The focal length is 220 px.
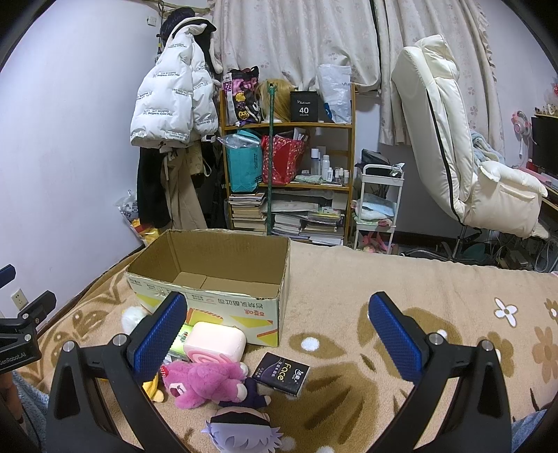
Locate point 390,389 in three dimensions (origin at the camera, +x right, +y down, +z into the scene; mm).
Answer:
(155, 218, 207)

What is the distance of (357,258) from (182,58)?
115.1 cm

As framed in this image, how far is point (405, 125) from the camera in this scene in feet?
3.017

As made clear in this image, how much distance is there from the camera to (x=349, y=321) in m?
0.332

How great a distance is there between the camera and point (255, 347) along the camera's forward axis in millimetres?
293

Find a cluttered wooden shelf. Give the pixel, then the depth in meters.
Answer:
[286, 167], 1.078 meters

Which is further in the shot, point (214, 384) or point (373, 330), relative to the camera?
point (373, 330)

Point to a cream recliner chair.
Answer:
(464, 156)

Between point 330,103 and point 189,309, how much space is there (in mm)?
1055

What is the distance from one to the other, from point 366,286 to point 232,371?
0.313 m

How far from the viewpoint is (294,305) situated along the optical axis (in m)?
0.373

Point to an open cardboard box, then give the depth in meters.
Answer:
(216, 278), 0.425 meters

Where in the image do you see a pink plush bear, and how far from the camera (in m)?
(206, 381), 0.189 m

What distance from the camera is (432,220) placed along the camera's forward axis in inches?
48.05

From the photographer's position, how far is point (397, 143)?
0.987m

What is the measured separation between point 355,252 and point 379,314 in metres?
0.468

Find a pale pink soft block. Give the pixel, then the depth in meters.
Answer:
[214, 342], 0.252 meters

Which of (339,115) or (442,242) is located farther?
(442,242)

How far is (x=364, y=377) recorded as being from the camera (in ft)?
0.762

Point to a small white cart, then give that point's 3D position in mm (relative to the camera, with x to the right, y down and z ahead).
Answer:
(378, 206), at (498, -127, 988)

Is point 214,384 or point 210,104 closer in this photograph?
point 214,384

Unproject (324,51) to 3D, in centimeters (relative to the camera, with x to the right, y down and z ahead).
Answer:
(25.8, -100.7, 86.5)

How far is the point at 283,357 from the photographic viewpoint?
0.277 meters
